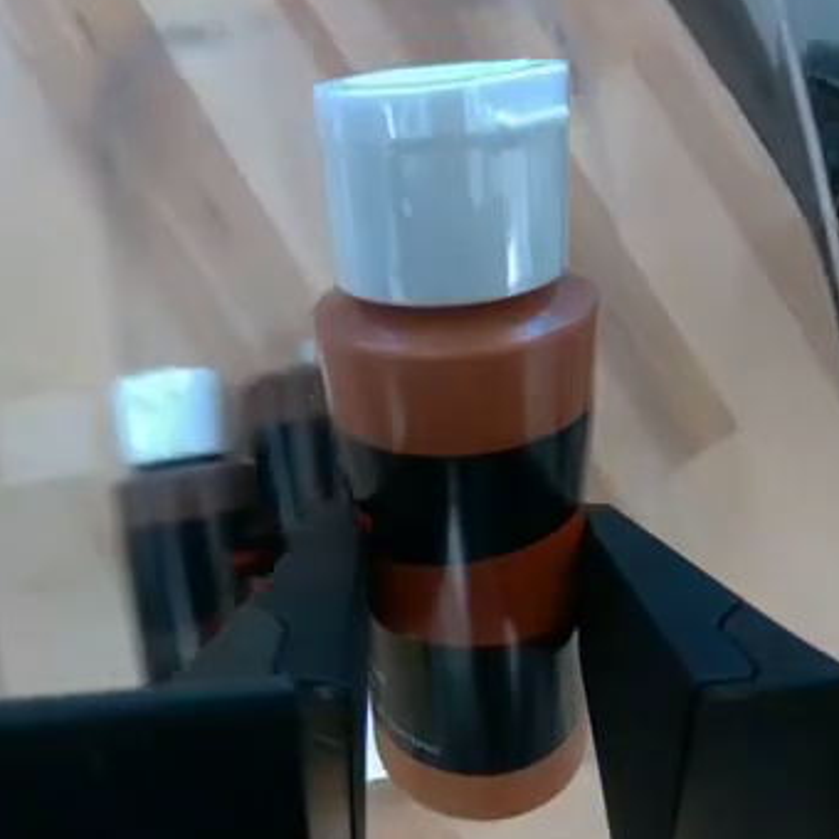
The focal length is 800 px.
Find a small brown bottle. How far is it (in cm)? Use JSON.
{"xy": [455, 319], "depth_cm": 8.4}
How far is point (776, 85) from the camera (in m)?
0.244
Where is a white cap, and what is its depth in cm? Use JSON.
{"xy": [445, 134], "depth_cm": 7.8}
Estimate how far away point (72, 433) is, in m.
0.225
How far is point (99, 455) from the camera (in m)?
0.225
